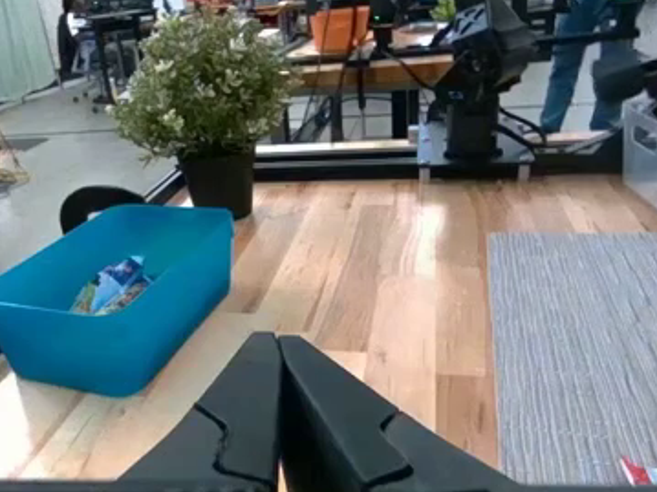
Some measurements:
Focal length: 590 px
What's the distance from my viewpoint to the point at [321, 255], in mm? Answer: Around 573 millimetres.
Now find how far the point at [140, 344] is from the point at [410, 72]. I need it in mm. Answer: Around 1547 millimetres.
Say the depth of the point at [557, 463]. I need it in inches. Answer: Around 12.5 inches.
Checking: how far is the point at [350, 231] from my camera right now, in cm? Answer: Around 62.2 centimetres.
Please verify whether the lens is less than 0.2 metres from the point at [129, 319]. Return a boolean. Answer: False
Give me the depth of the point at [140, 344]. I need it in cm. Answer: Around 37.4 centimetres.
